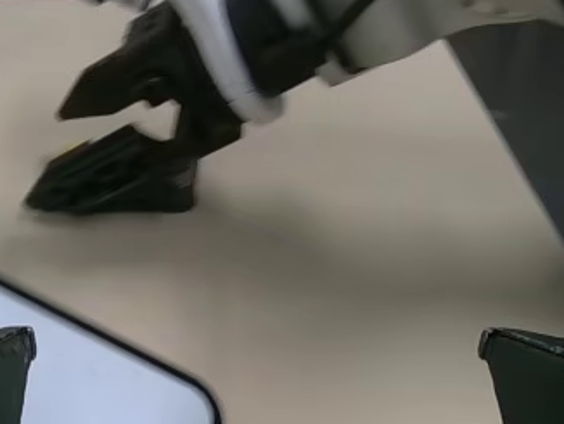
Next, the distance between the point at [301, 45] and the point at [220, 51]. Use cm.

About 3.1 cm.

Report the depth value at the point at [21, 210]. Use cm.

About 34.1 cm.

Between the point at [153, 85] and the point at [512, 0], which is nearer the lens?

The point at [512, 0].

Estimate depth: the point at [258, 80]. Use cm.

About 27.6 cm.

Is the point at [220, 51] in excess of 10 cm from the lens?

Yep.

Measure how much further back the point at [52, 192] is relative to the point at [301, 45]. Use cm.

About 5.7 cm.

